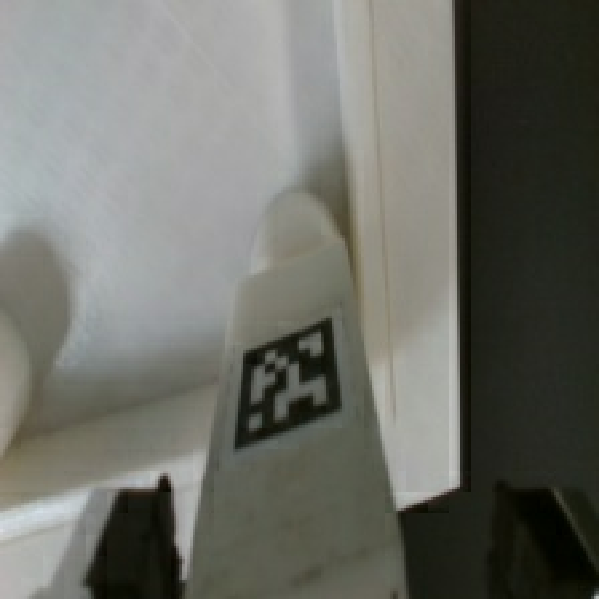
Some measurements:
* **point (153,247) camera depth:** 14.5 centimeters
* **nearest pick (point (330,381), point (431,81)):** Point (330,381)
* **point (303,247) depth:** 12.9 centimeters
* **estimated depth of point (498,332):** 16.2 centimeters
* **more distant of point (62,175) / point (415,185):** Point (62,175)
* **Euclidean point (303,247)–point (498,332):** 8.3 centimeters
